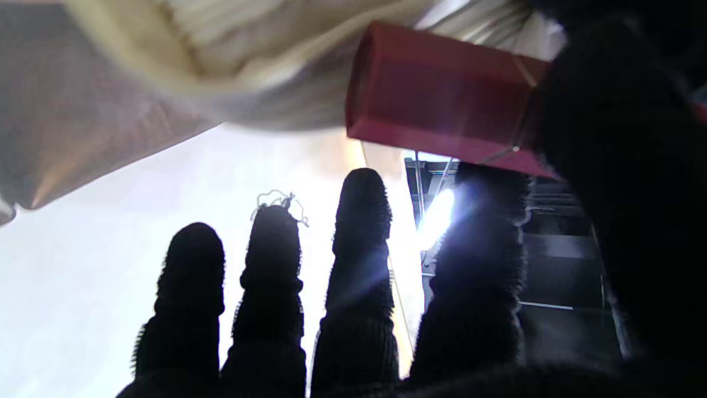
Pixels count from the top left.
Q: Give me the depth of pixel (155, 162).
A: 0.480 metres.
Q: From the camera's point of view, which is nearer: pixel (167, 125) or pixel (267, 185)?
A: Pixel (167, 125).
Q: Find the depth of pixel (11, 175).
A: 0.329 metres.
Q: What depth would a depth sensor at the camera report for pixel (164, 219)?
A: 0.484 metres.
